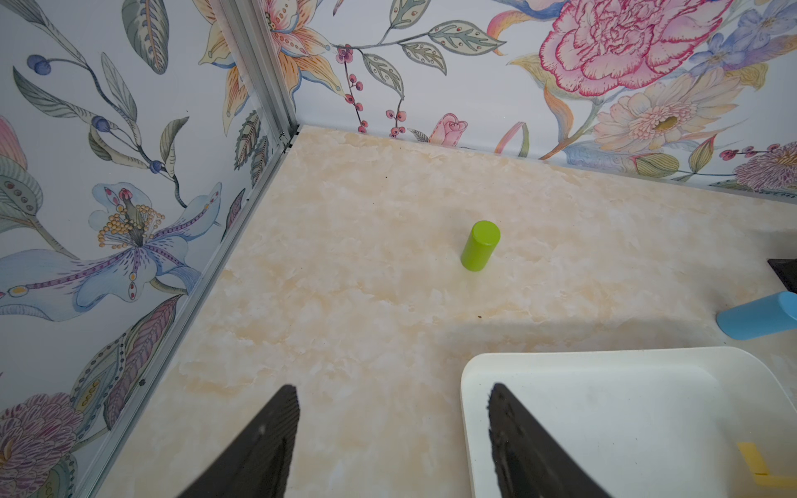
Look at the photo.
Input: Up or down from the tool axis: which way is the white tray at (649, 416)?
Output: For pointing at the white tray at (649, 416), the required vertical shift in the tool frame is down.
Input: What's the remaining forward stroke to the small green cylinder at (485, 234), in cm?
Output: The small green cylinder at (485, 234): 19.7 centimetres.
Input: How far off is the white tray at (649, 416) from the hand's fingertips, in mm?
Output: It's 301 millimetres.
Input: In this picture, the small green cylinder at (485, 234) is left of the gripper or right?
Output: Right, that's it.
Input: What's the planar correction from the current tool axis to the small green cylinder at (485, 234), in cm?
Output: Move the gripper 9.3 centimetres right and 3.4 centimetres down.
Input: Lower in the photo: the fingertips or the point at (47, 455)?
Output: In the photo, the point at (47, 455) appears lower than the fingertips.
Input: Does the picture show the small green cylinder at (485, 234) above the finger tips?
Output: Yes.
